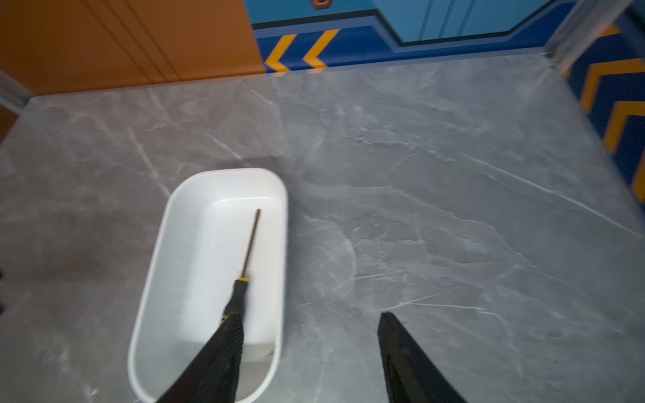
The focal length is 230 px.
How far is the point at (559, 338) from the point at (274, 345) in millimetres?

332

How far is the point at (258, 239) from the point at (516, 19) in millimetres?

589

How far is the point at (103, 255) from the point at (329, 313) in millimetres?

365

From where the camera stands, is the point at (329, 313) or the point at (516, 19) closer?

point at (329, 313)

I need to know: is the point at (559, 338) over 500 millimeters from the camera? Return a boolean.

false

Let me know the depth of the point at (103, 255). (Unit: millimetres)

358

